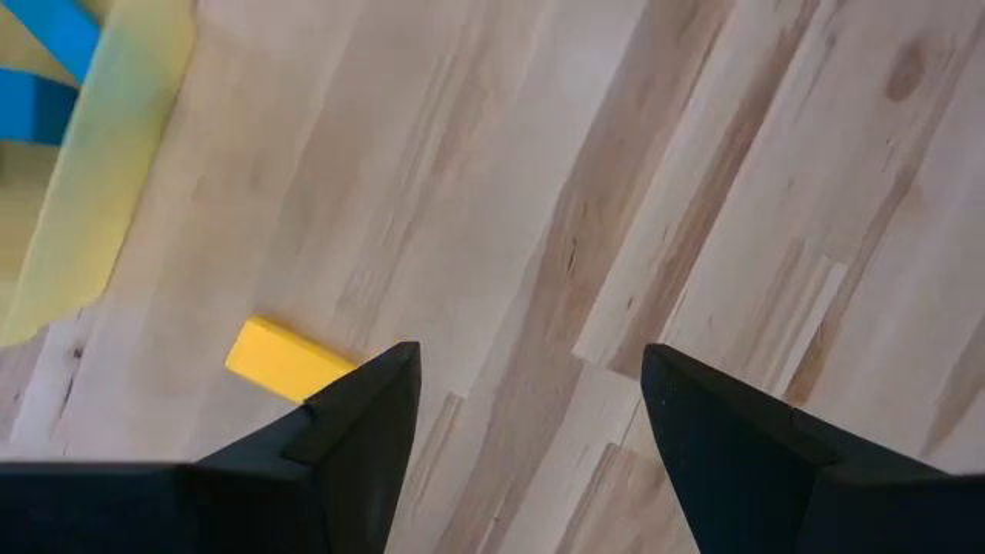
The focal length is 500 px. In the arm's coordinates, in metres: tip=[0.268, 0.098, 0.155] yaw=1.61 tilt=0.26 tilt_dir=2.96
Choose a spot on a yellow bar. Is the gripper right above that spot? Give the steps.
Yellow bar: pixel (285, 357)
Going straight down, the gripper lands at: (497, 286)
Gap right in the image ≈ -0.112 m
Gap up in the image ≈ -0.036 m
Image right, in the arm's axes = (cos(yaw), sin(yaw)) = (cos(1.61), sin(1.61)) = (-0.039, 0.999)
Image up, in the arm's axes = (-sin(yaw), cos(yaw)) = (-0.999, -0.039)
Move = gap right * image right + gap up * image up = -0.112 * (-0.039, 0.999) + (-0.036) * (-0.999, -0.039) = (0.040, -0.110) m
Goal = tip + move = (0.268, 0.098) + (0.040, -0.110) = (0.308, -0.012) m
Length of the move = sqrt(0.040^2 + (-0.110)^2) = 0.117 m
Lined up (within 0.02 m)? 0.117 >= 0.02, so no
